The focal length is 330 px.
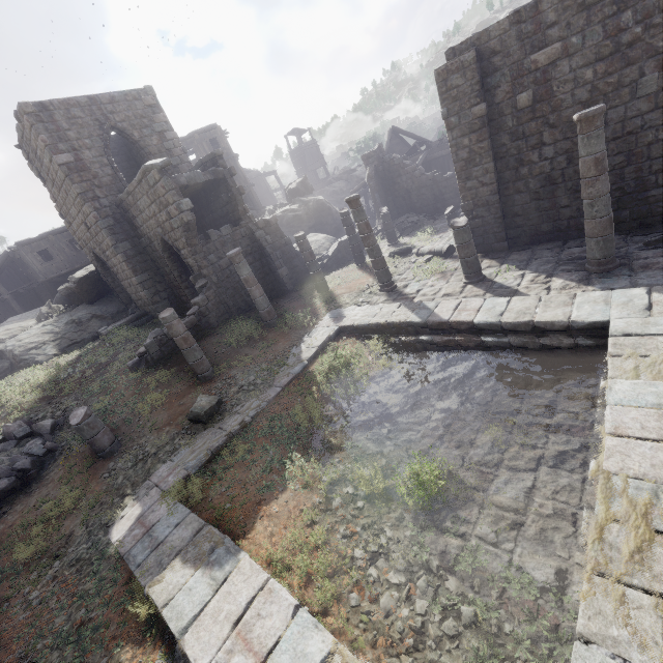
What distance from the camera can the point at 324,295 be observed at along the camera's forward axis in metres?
15.2

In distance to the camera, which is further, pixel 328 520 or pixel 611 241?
pixel 611 241

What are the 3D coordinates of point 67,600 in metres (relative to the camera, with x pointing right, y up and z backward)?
(-4.79, -4.88, -6.02)

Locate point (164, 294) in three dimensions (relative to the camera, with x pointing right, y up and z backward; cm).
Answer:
(-890, 196, -1764)

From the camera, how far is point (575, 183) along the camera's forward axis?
1061cm

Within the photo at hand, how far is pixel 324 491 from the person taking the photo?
6387 millimetres

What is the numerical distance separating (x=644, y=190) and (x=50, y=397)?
21.4 m

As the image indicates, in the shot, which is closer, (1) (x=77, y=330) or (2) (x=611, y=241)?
(2) (x=611, y=241)

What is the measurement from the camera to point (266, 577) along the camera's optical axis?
15.7 feet

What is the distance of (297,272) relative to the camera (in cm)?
1816

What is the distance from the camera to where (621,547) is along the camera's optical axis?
3568 millimetres

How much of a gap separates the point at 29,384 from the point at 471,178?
18939mm

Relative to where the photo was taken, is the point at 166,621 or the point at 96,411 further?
the point at 96,411

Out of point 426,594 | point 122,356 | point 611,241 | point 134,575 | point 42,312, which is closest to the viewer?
point 426,594

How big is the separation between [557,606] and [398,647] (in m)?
1.91

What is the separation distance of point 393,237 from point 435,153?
38.6 ft

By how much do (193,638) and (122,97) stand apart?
21.3m

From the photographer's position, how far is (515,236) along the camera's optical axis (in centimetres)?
1255

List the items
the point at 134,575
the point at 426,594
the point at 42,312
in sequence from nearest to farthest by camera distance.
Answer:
1. the point at 426,594
2. the point at 134,575
3. the point at 42,312

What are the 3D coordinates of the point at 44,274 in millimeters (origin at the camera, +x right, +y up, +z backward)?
(-22628, 4526, -26094)

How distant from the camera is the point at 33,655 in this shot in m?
5.31

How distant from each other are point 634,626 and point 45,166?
77.1ft

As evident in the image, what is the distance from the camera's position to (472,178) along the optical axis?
1191cm
